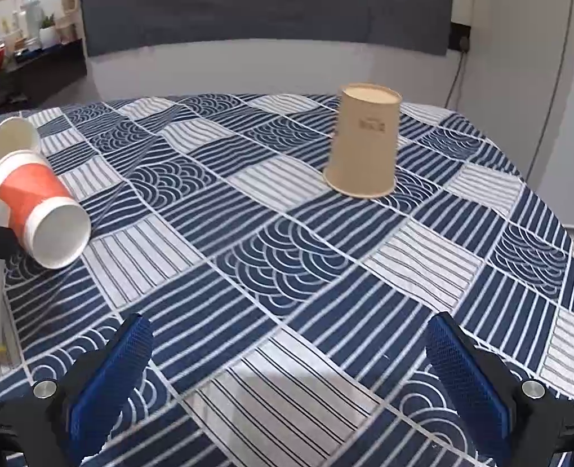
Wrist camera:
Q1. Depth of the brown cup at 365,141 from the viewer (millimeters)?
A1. 272 mm

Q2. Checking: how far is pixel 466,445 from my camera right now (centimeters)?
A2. 13.7 cm

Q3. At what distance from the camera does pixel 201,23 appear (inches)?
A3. 33.7 in

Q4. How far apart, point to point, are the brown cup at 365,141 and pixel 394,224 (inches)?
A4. 2.8 in

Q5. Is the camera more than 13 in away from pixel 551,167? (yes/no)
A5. Yes

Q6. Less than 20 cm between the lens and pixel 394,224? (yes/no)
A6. No

